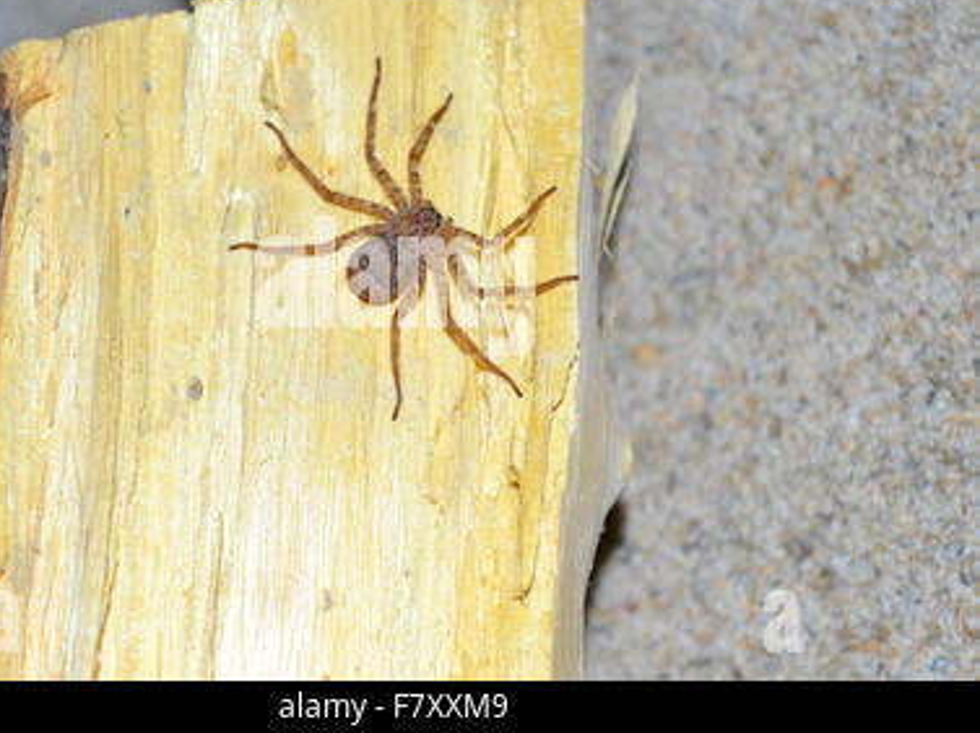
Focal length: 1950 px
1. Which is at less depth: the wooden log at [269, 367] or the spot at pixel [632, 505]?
The wooden log at [269, 367].
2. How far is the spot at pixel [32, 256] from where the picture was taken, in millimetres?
Depth: 350 millimetres.
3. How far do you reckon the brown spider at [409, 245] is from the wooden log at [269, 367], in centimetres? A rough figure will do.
Just about 3 centimetres.
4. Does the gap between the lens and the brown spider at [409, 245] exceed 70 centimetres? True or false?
false
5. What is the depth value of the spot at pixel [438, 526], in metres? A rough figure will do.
I'd say 0.34 metres.
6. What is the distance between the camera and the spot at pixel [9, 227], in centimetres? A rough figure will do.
The depth is 35 centimetres.
